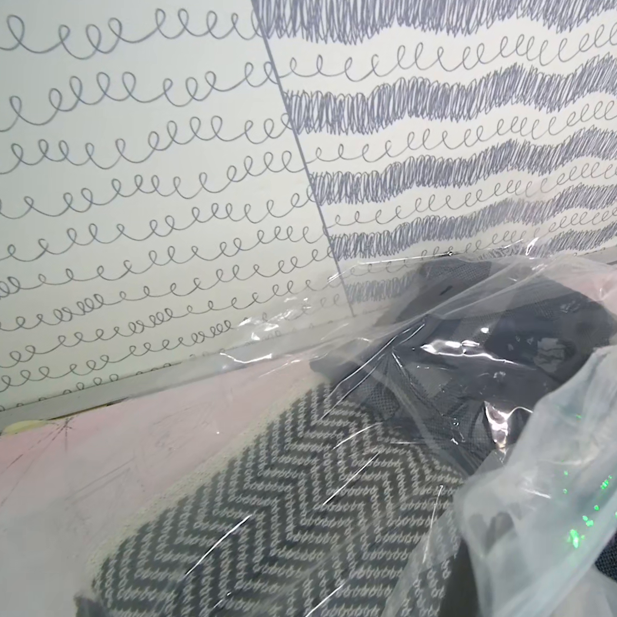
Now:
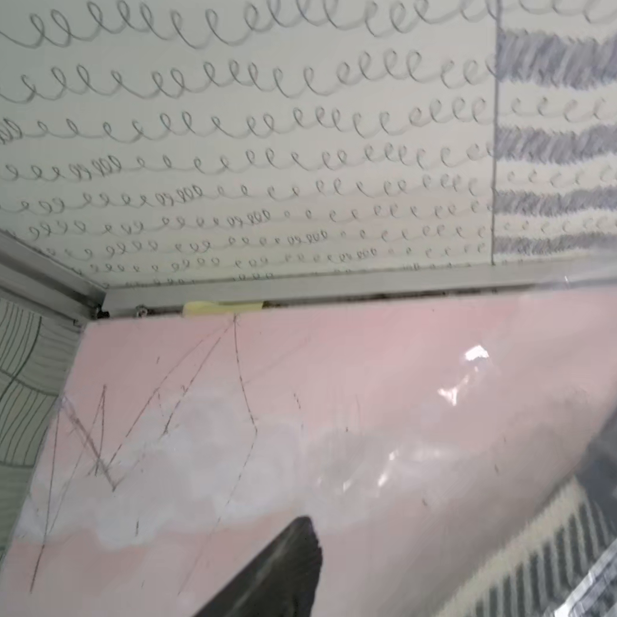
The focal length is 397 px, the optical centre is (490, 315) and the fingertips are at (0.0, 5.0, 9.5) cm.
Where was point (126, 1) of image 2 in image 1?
out of view
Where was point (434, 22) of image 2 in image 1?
[225, 90]
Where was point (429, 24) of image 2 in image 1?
[221, 92]
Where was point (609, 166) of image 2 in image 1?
[419, 198]
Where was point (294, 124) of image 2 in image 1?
[114, 195]
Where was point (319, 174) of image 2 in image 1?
[150, 244]
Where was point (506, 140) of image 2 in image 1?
[321, 185]
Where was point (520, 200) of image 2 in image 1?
[355, 242]
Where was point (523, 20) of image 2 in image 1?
[299, 83]
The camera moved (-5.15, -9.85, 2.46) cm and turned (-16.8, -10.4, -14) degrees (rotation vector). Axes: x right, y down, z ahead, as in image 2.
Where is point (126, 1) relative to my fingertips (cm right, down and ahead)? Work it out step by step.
Match in image 1: out of view, so can't triangulate
Depth ≈ 17.6 cm
Right of the camera ≈ -16.2 cm
Down from the camera ≈ -13.1 cm
From the fingertips = (right, down, depth) − fingertips = (-16.2, -13.1, 17.6) − (0.0, 5.0, 9.5) = (-16.2, -18.1, 8.1) cm
Is that point where the fingertips would close? no
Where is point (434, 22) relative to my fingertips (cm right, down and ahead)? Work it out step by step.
Match in image 1: (225, 90)
Lens distortion: small
With the camera's turn undone = (225, 90) rotated by (16.8, 10.4, 14) degrees = (349, -129)
Shift in y = -129 − 22 = -151 px
Pixels from centre = -129 − 315 = -444 px
Depth = (focal length × move down − pixels from centre × move ahead) ÷ shift = (397 × (-9.85) − (-444) × 2.46) ÷ (-151) = (-3910.45 − (-1092.24)) ÷ (-151) = -2818.21 ÷ (-151) = 18.7 cm
Right of the camera ≈ -2.6 cm
Down from the camera ≈ -13.0 cm
From the fingertips = (right, down, depth) − fingertips = (-2.6, -13.0, 18.7) − (0.0, 5.0, 9.5) = (-2.6, -18.0, 9.2) cm
Is that point where the fingertips would close? no
